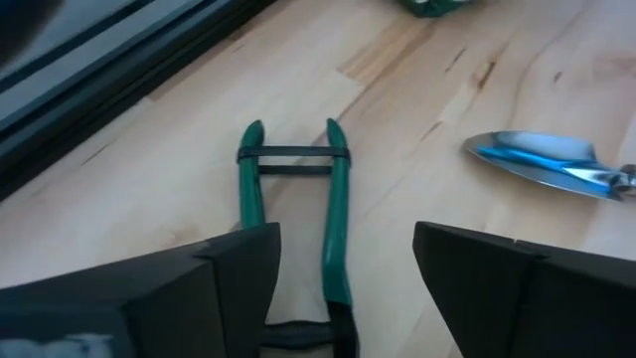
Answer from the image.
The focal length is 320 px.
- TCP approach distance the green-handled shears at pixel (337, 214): 27 mm
